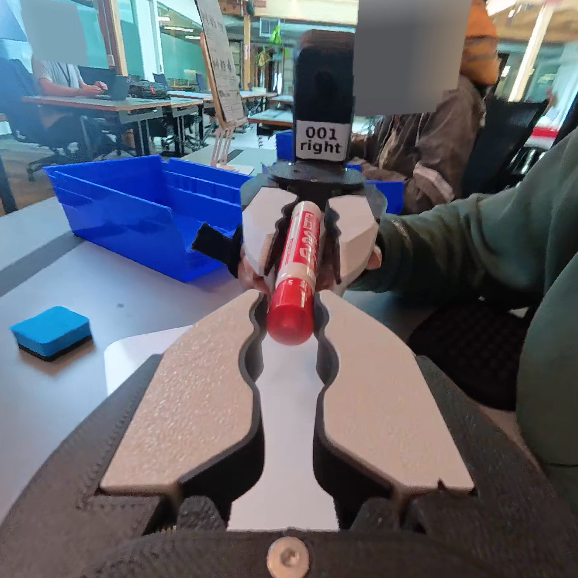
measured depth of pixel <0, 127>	4.884 m
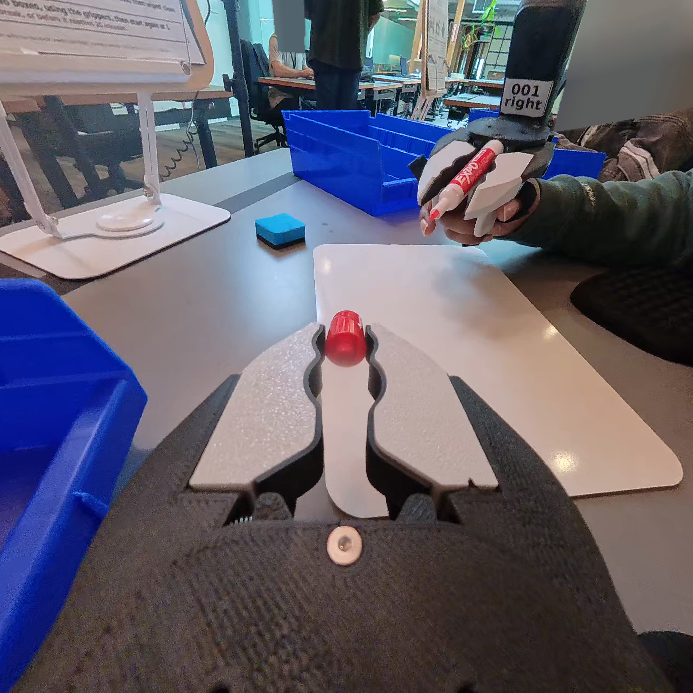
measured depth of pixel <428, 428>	0.076 m
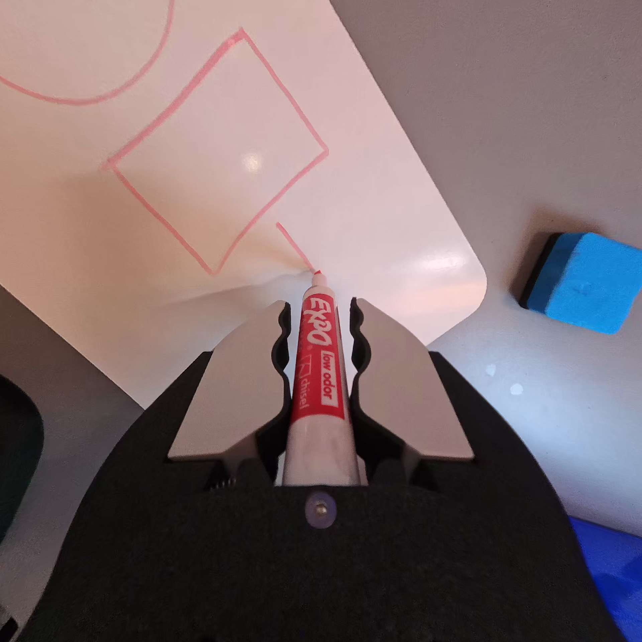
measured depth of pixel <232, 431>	0.067 m
